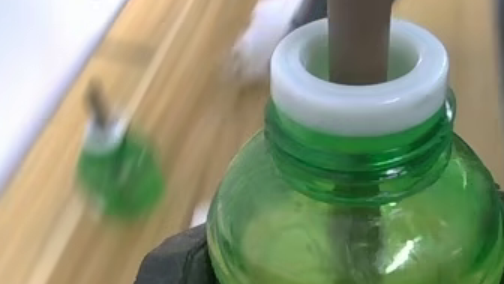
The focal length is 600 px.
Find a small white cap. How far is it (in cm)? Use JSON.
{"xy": [357, 111], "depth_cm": 6.4}
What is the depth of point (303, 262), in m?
0.07
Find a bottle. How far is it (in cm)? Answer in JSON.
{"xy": [357, 221], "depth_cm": 7.2}
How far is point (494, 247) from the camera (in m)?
0.08
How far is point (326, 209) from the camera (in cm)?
7.2
